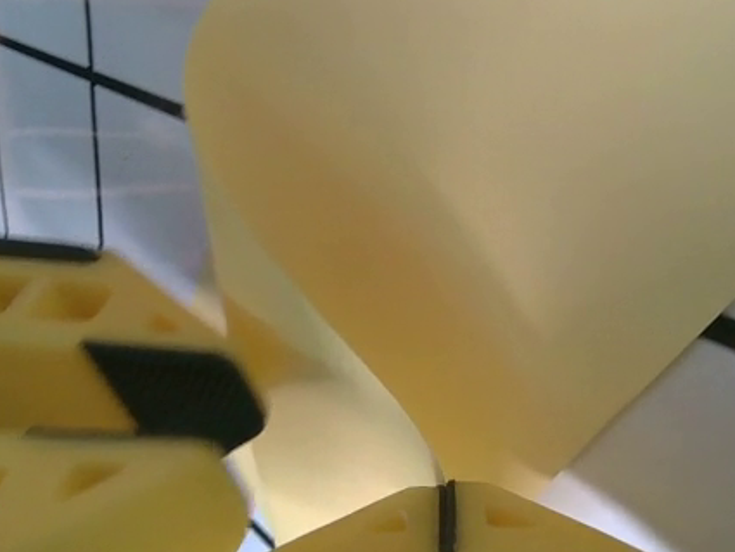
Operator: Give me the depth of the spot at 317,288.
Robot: 13.8 centimeters
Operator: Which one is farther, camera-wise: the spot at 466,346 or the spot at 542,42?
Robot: The spot at 466,346
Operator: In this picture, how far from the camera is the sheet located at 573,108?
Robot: 8.7 centimeters
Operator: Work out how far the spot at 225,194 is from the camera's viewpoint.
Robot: 15.7 centimeters
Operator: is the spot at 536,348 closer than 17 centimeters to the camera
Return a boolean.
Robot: True
